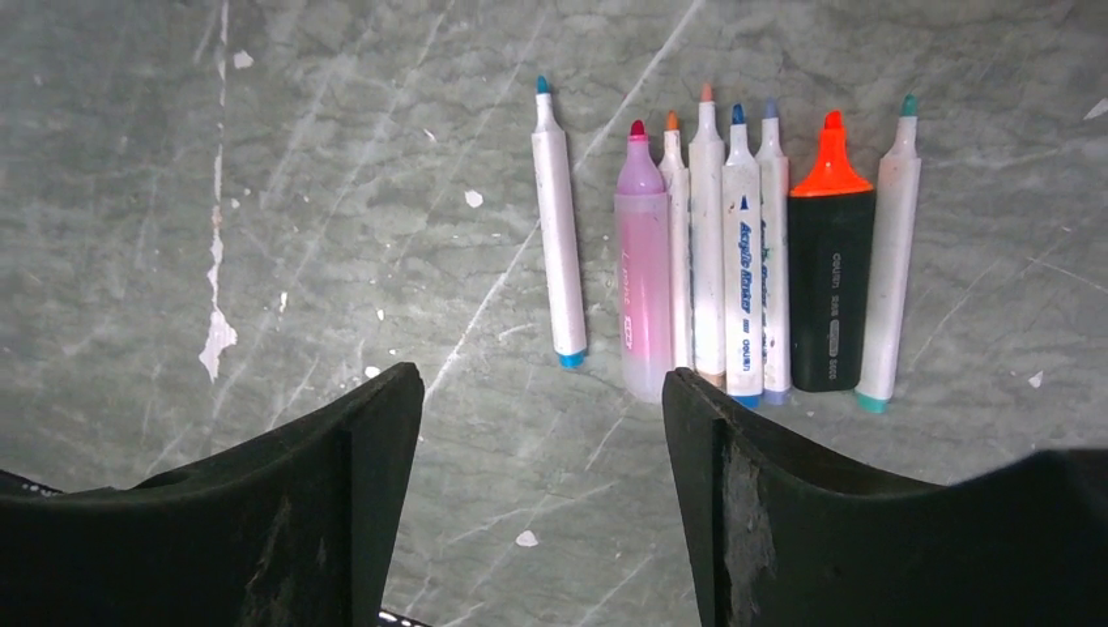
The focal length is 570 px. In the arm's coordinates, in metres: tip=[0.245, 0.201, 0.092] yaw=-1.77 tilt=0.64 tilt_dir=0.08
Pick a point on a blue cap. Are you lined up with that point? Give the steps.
Blue cap: at (571, 359)
Where the gripper would land if lowered straight down: (593, 304)
Error right in the image ≈ -0.007 m
Error up in the image ≈ -0.021 m
Image right, in the arm's axes = (cos(yaw), sin(yaw)) = (cos(-1.77), sin(-1.77)) = (-0.198, -0.980)
Image up, in the arm's axes = (-sin(yaw), cos(yaw)) = (0.980, -0.198)
Move = error right × image right + error up × image up = -0.007 × (-0.198, -0.980) + (-0.021) × (0.980, -0.198) = (-0.019, 0.011) m
Goal = tip + move = (0.245, 0.201) + (-0.019, 0.011) = (0.226, 0.212) m
Distance to move = √((-0.019)² + 0.011²) = 0.022 m
Lined up (within 0.02 m)? 0.022 ≥ 0.02, so no
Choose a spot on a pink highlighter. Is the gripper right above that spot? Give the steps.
Pink highlighter: at (640, 188)
Where the gripper would land if lowered straight down: (593, 304)
Error right in the image ≈ 0.019 m
Error up in the image ≈ 0.047 m
Image right, in the arm's axes = (cos(yaw), sin(yaw)) = (cos(-1.77), sin(-1.77)) = (-0.198, -0.980)
Image up, in the arm's axes = (-sin(yaw), cos(yaw)) = (0.980, -0.198)
Move = error right × image right + error up × image up = 0.019 × (-0.198, -0.980) + 0.047 × (0.980, -0.198) = (0.042, -0.028) m
Goal = tip + move = (0.245, 0.201) + (0.042, -0.028) = (0.287, 0.173) m
Distance to move = √(0.042² + (-0.028)²) = 0.050 m
Lined up (within 0.02 m)? 0.050 ≥ 0.02, so no
